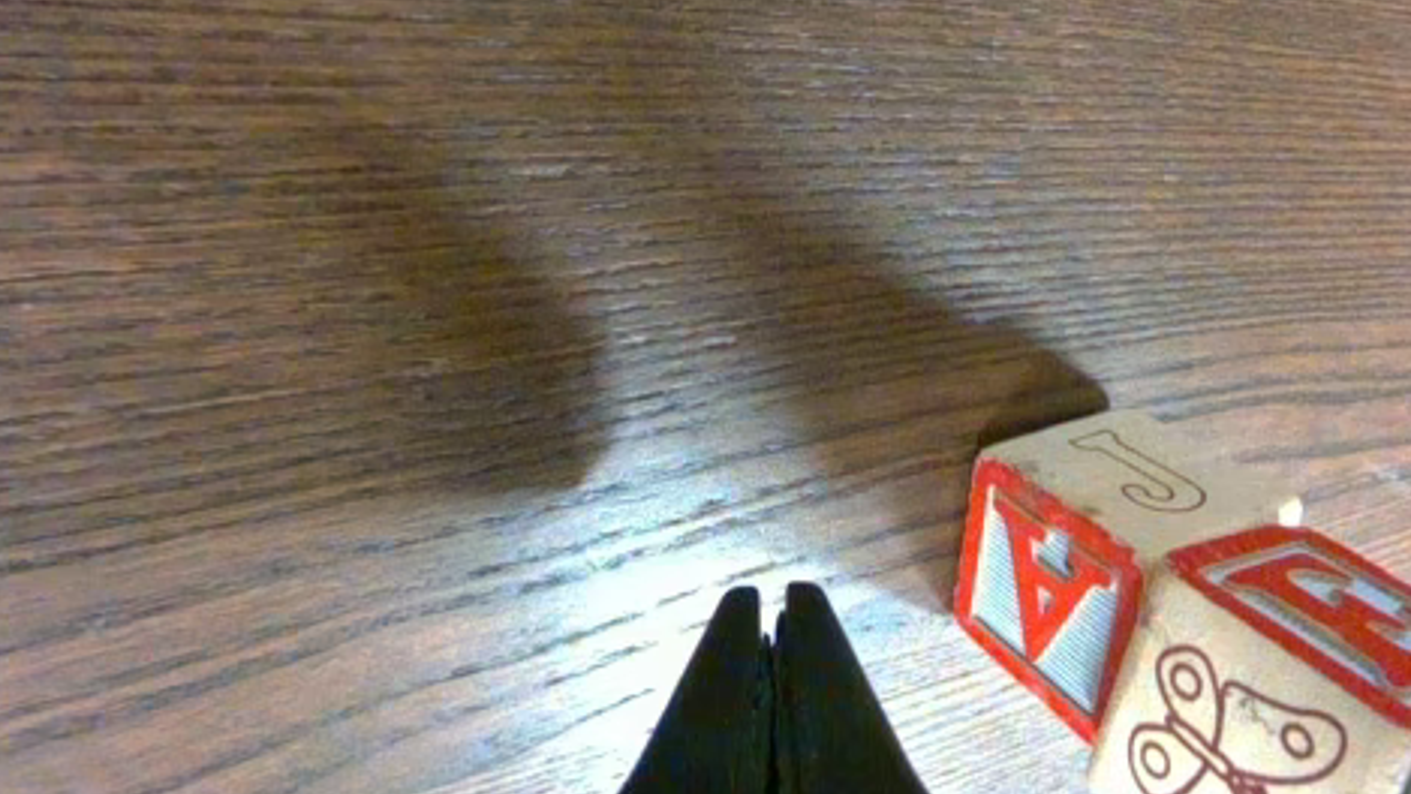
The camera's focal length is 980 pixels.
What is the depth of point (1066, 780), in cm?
17.3
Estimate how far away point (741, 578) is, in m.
0.120
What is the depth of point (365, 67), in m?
0.083
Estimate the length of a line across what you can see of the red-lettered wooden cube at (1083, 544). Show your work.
True size ≈ 3.8 cm
Opposite edges: (987, 650), (1178, 442)
Size in the image = √((1178 - 987)² + (650 - 442)²) = 282 px
